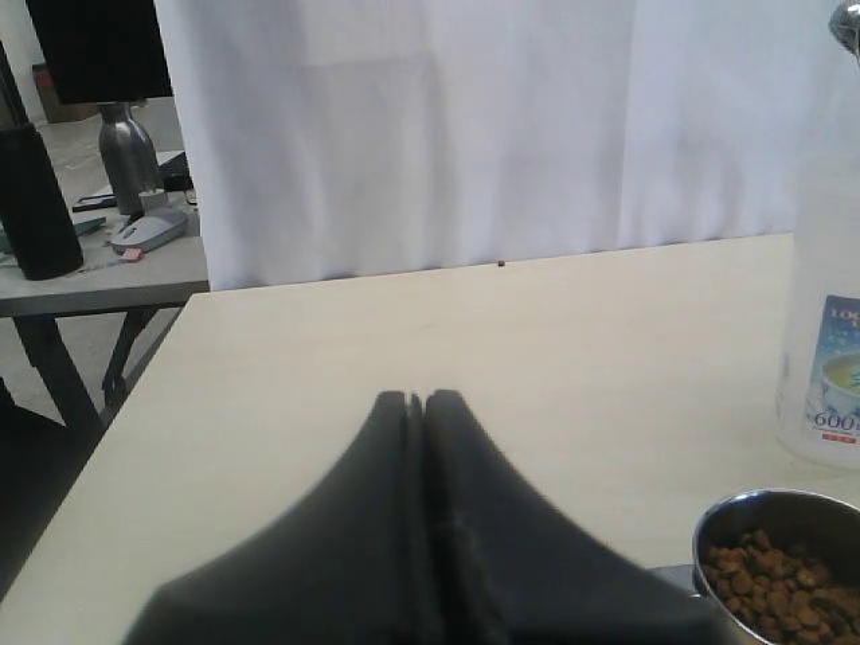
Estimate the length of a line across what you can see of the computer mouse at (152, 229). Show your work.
Actual size: about 11.4 cm
Edges: (114, 248), (184, 214)
Size in the image = sqrt((184 - 114)^2 + (248 - 214)^2) = 78 px
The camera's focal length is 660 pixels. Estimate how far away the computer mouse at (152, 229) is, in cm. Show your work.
Depth = focal length * actual size / size in the image = 660 * 11.4 / 78 = 96.5 cm
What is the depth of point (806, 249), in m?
0.35
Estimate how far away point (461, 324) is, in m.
0.58
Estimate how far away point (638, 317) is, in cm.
56.7
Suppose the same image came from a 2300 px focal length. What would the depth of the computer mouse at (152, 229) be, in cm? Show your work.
Depth = focal length * actual size / size in the image = 2300 * 11.4 / 78 = 336.2 cm
